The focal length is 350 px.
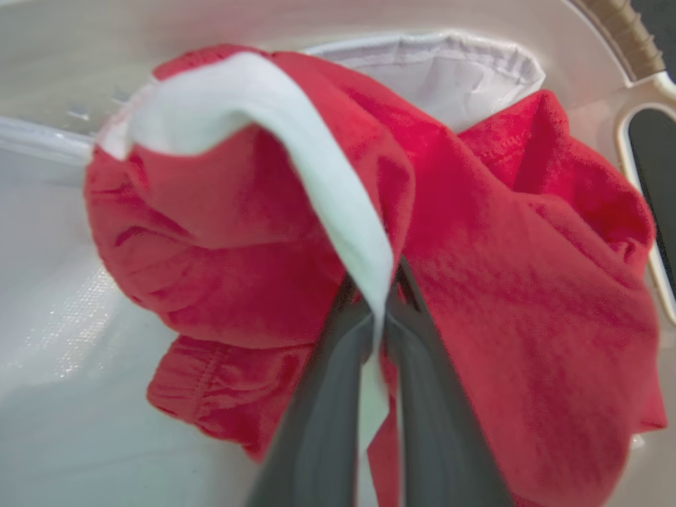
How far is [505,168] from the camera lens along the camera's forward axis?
5.19 inches

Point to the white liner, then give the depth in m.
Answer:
(453,71), 0.138 m

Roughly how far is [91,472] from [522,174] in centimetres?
20.6

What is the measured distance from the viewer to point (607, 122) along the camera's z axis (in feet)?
0.412

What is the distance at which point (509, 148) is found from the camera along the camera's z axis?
130 millimetres

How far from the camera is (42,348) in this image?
0.431ft

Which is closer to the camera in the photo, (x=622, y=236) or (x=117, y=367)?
(x=622, y=236)

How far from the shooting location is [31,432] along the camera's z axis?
0.132 metres

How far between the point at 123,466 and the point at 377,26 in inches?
7.64

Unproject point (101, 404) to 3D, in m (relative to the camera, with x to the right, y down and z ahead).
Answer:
(-0.093, 0.060, 0.142)

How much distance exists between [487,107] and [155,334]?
0.557ft

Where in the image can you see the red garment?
[516,282]

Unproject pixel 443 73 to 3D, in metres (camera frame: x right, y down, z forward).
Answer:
(0.045, -0.077, 0.139)

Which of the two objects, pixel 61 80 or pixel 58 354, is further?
pixel 58 354

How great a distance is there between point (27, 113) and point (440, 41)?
0.442ft

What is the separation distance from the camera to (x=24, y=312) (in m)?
0.124

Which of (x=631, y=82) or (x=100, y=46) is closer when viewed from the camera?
(x=100, y=46)

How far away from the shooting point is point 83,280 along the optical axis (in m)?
0.133

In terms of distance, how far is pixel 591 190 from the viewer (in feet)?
0.395
